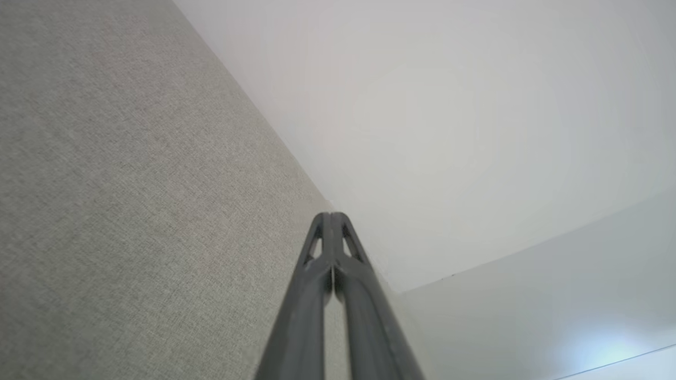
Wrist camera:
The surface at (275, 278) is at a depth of 27.1 cm.
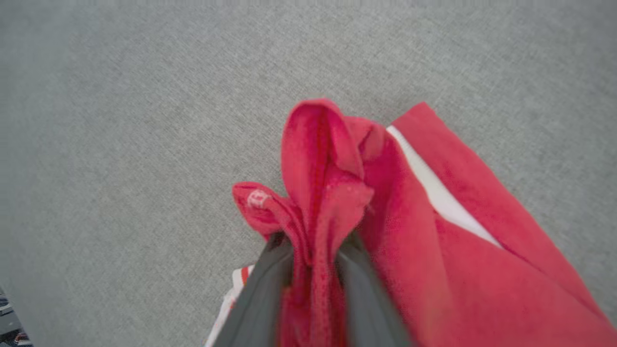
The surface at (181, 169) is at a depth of 13.7 cm.
